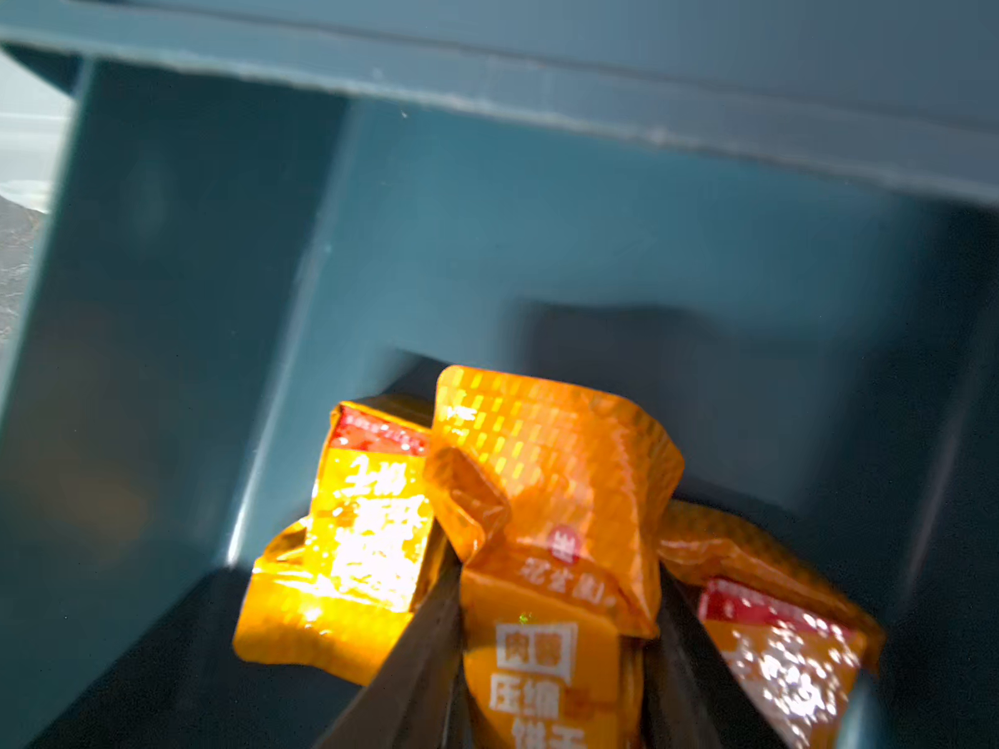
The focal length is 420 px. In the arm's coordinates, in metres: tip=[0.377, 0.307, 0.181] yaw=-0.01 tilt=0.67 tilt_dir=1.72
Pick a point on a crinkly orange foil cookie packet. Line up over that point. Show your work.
Crinkly orange foil cookie packet: at (543, 492)
Where the gripper would land: (551, 601)
Gap right in the picture ≈ 0.001 m
Gap up in the picture ≈ 0.024 m
Picture right, in the arm's axes = (cos(yaw), sin(yaw)) = (cos(-0.01), sin(-0.01)) = (1.000, -0.010)
Picture up, in the arm's axes = (-sin(yaw), cos(yaw)) = (0.010, 1.000)
Move = gap right * picture right + gap up * picture up = 0.001 * (1.000, -0.010) + 0.024 * (0.010, 1.000) = (0.001, 0.024) m
New position = tip + move = (0.377, 0.307) + (0.001, 0.024) = (0.378, 0.331) m
Length of the move = sqrt(0.001^2 + 0.024^2) = 0.024 m
Lined up already (within 0.02 m)? 0.024 >= 0.02, so no
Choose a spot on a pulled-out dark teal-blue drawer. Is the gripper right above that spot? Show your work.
Pulled-out dark teal-blue drawer: at (152, 323)
Where the gripper would land: (551, 601)
Gap right in the picture ≈ -0.090 m
Gap up in the picture ≈ 0.057 m
Picture right, in the arm's axes = (cos(yaw), sin(yaw)) = (cos(-0.01), sin(-0.01)) = (1.000, -0.010)
Picture up, in the arm's axes = (-sin(yaw), cos(yaw)) = (0.010, 1.000)
Move = gap right * picture right + gap up * picture up = -0.090 * (1.000, -0.010) + 0.057 * (0.010, 1.000) = (-0.089, 0.058) m
New position = tip + move = (0.377, 0.307) + (-0.089, 0.058) = (0.288, 0.365) m
Length of the move = sqrt((-0.089)^2 + 0.058^2) = 0.106 m
Lined up (within 0.02 m)? 0.106 >= 0.02, so no
